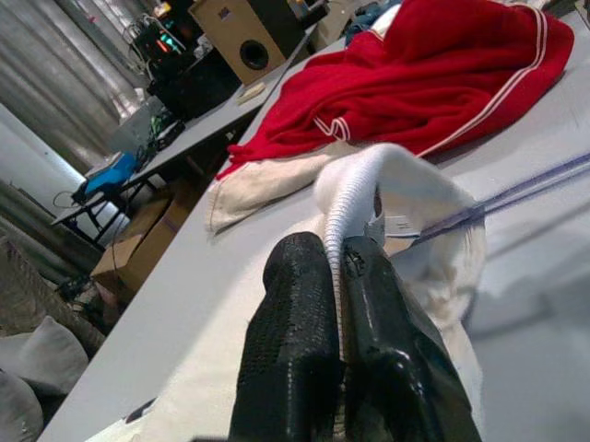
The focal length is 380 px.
Between the surface at [345, 76] and the surface at [366, 270], the greater distance from the camera belongs to the surface at [345, 76].
Looking at the surface at [282, 262] and the surface at [377, 54], the camera sits closer to the surface at [282, 262].
The camera sees the surface at [335, 302] at a depth of 6.9 cm.
